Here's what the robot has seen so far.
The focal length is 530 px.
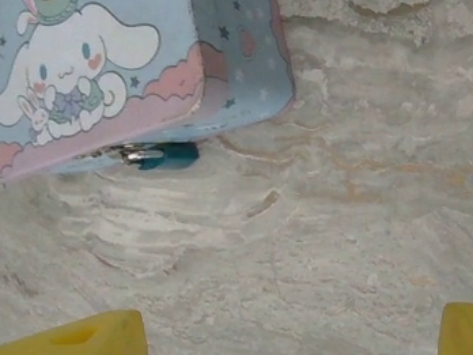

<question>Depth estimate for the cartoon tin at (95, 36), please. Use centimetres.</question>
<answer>24.8 centimetres</answer>
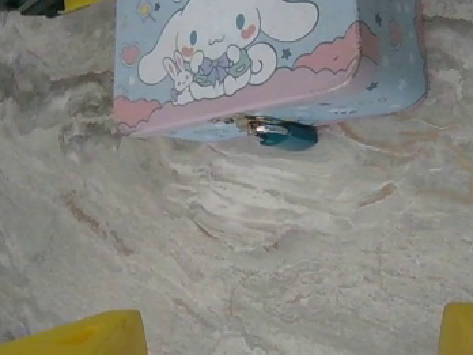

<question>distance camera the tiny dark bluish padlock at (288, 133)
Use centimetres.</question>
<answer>29.9 centimetres</answer>
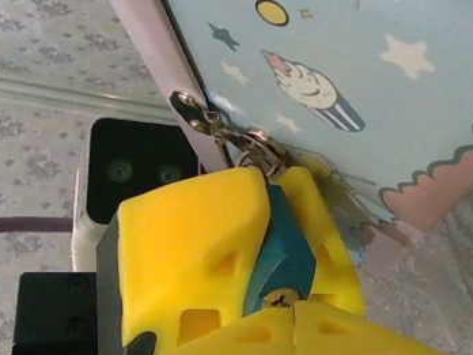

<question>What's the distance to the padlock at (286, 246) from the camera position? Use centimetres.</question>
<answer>9.5 centimetres</answer>
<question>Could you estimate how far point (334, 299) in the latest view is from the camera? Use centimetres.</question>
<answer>10.5 centimetres</answer>
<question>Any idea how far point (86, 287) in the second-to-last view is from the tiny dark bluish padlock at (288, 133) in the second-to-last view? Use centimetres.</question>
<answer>26.6 centimetres</answer>
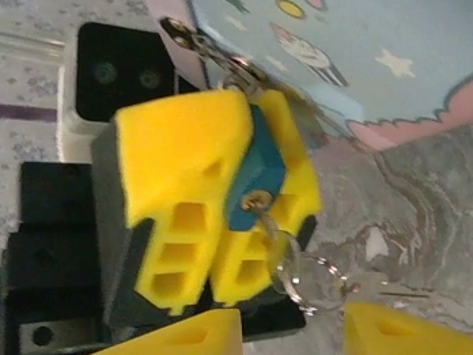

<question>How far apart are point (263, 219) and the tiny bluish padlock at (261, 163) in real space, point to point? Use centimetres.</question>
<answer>2.0 centimetres</answer>
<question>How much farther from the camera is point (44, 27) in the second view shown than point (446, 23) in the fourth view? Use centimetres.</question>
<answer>49.5 centimetres</answer>
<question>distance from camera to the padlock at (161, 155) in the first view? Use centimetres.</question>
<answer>29.4 centimetres</answer>
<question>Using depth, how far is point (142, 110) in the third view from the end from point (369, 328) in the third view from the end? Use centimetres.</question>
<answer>17.5 centimetres</answer>
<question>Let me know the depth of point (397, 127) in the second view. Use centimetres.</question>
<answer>27.9 centimetres</answer>
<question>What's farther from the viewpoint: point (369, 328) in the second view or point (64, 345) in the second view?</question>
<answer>point (369, 328) in the second view</answer>
